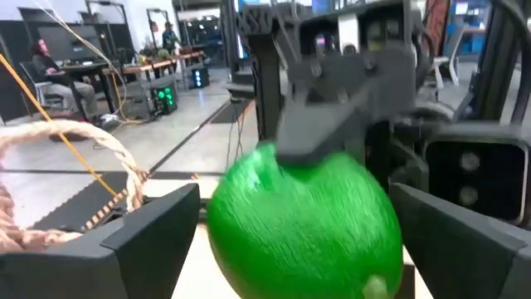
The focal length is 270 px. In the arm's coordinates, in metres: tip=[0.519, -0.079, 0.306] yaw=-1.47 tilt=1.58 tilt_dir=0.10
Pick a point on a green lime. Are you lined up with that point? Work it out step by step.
Green lime: at (303, 224)
Spot straight below the gripper: (292, 198)
Gap right in the picture ~ 0.001 m
Gap up in the picture ~ -0.027 m
Picture right, in the arm's axes = (cos(yaw), sin(yaw)) = (cos(-1.47), sin(-1.47)) = (0.101, -0.995)
Picture up, in the arm's axes = (-sin(yaw), cos(yaw)) = (0.995, 0.101)
Move = gap right * picture right + gap up * picture up = 0.001 * (0.101, -0.995) + (-0.027) * (0.995, 0.101) = (-0.027, -0.004) m
Goal = tip + move = (0.519, -0.079) + (-0.027, -0.004) = (0.492, -0.083) m
Length of the move = sqrt((-0.027)**2 + (-0.004)**2) = 0.027 m
Lined up (within 0.02 m)? 0.027 >= 0.02, so no
